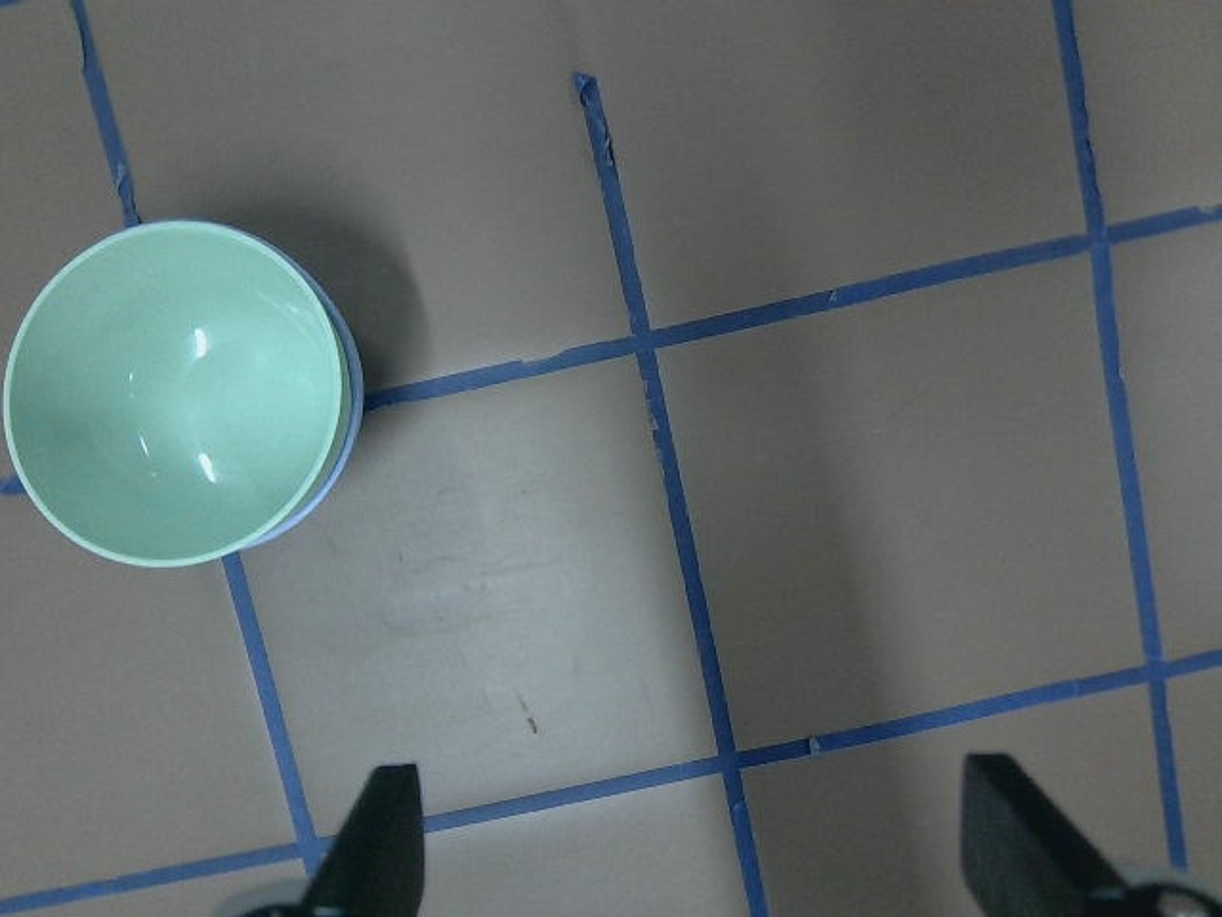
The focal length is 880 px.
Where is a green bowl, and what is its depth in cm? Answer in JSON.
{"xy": [180, 411], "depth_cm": 44.8}
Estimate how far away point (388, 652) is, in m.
0.483
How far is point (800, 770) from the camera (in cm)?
49.4
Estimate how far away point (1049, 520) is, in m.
0.476
